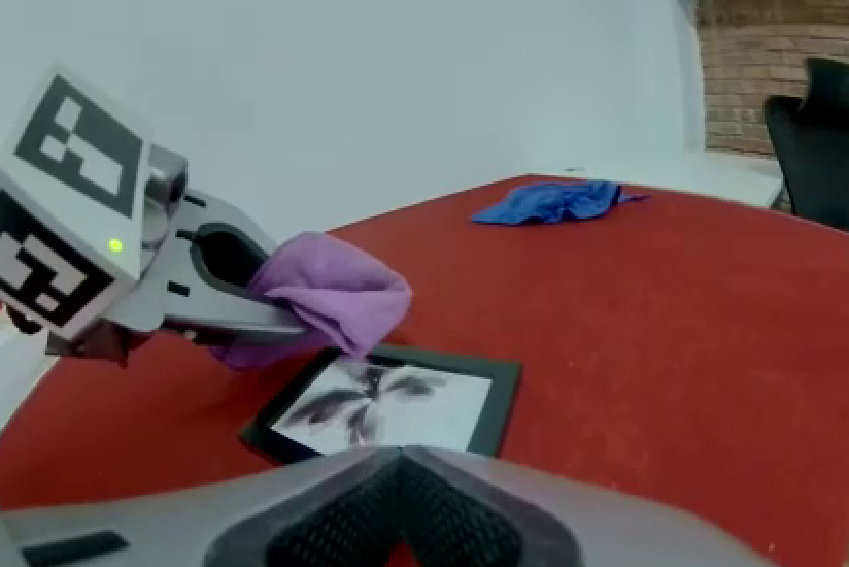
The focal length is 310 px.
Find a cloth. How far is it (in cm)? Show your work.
Pixel: (336, 287)
Opposite edges: (250, 283), (369, 348)
Size in the image = √((369 - 250)² + (348 - 283)²) = 136 px
Physical size ≈ 8.9 cm
Depth = focal length × physical size / size in the image = 310 × 8.9 / 136 = 20.3 cm
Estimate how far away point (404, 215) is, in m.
0.676
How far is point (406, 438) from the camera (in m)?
0.162
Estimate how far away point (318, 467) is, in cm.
8.3
